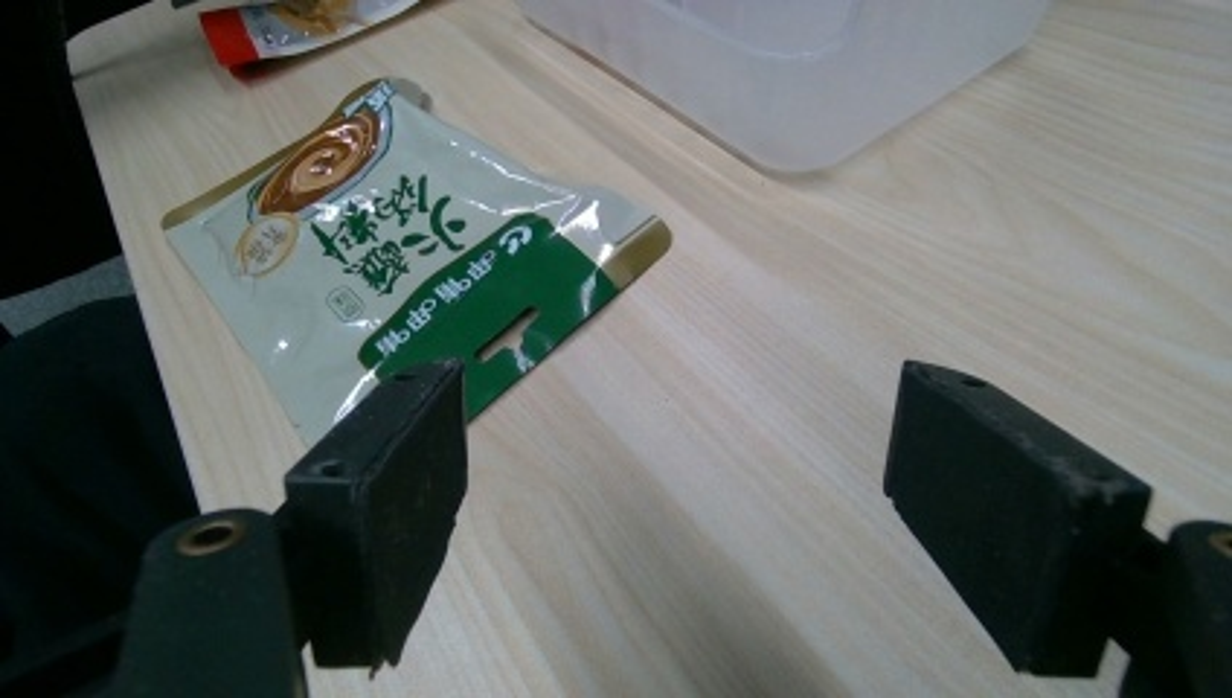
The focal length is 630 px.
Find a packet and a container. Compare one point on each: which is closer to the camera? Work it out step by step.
Packet: pixel (387, 248), depth ≈ 22.3 cm
Container: pixel (794, 77), depth ≈ 17.9 cm
Depths: 17.9 < 22.3
Closer to the camera: container
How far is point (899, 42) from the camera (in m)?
0.186
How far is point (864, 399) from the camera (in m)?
0.166
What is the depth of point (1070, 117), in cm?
21.7
